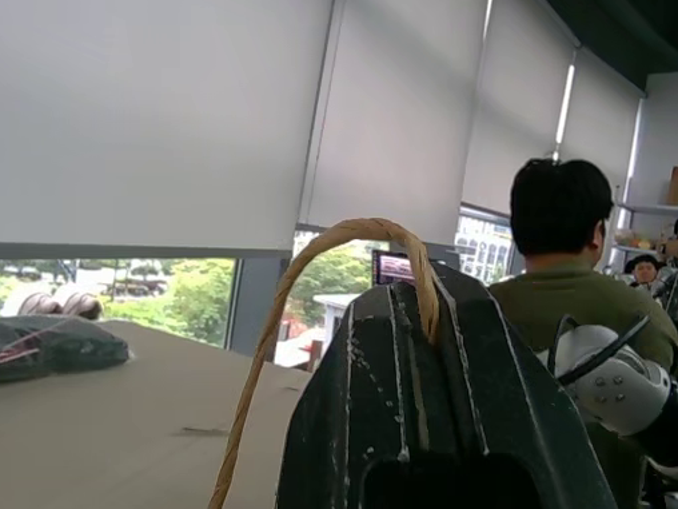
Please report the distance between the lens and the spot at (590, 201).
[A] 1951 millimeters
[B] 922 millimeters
B
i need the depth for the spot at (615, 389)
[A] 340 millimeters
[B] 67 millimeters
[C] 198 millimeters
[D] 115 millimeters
A
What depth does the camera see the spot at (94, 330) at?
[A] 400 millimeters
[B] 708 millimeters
B
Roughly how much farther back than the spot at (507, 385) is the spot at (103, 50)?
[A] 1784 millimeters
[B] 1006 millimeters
B
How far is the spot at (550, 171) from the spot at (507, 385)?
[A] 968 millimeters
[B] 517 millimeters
A
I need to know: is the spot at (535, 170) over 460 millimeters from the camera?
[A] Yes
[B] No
A
